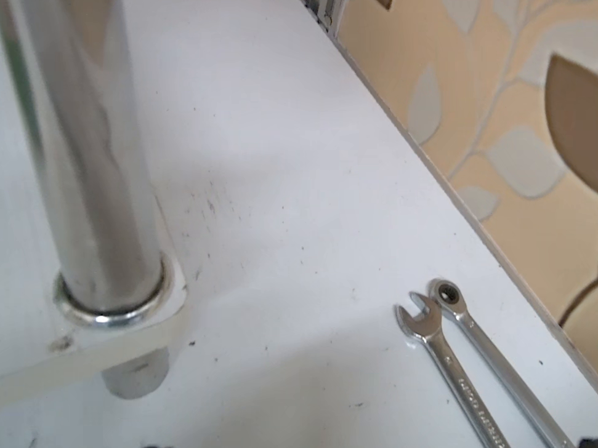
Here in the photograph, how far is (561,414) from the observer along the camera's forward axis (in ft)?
0.719

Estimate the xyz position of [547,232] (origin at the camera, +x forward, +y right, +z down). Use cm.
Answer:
(28.6, 18.8, 0.6)

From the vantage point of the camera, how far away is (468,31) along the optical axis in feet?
1.056

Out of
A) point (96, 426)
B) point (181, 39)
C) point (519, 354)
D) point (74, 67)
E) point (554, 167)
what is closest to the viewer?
point (74, 67)

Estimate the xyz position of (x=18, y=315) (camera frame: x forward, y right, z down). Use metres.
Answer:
(0.130, -0.077, 0.024)

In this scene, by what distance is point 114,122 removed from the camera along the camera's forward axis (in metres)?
0.091

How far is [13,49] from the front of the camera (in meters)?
0.081

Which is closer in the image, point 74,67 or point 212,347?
point 74,67

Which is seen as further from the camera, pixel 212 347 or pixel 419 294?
pixel 419 294

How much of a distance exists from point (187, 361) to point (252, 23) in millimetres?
323

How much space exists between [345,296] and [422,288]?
55mm

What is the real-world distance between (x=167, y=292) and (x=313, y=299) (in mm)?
113

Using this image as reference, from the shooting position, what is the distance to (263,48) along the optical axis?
0.395 meters

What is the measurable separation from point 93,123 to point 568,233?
0.299 meters

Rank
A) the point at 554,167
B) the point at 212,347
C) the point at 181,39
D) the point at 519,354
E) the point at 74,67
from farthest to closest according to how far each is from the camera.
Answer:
the point at 181,39, the point at 554,167, the point at 519,354, the point at 212,347, the point at 74,67

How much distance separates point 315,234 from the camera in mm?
266

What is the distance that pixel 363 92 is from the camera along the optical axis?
39.9 centimetres

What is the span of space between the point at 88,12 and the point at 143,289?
72 millimetres

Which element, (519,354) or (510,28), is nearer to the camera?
(519,354)

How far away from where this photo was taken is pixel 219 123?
314 millimetres

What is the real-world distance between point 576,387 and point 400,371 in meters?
0.122

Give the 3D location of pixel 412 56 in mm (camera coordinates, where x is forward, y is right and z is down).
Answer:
(374, 108, -144)

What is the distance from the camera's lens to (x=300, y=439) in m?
0.187
